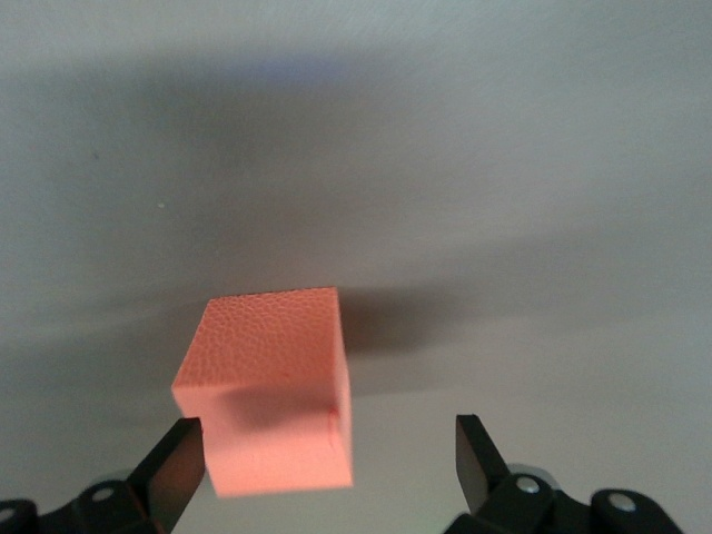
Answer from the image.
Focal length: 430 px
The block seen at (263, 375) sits 1.4 inches from the gripper's fingertips.
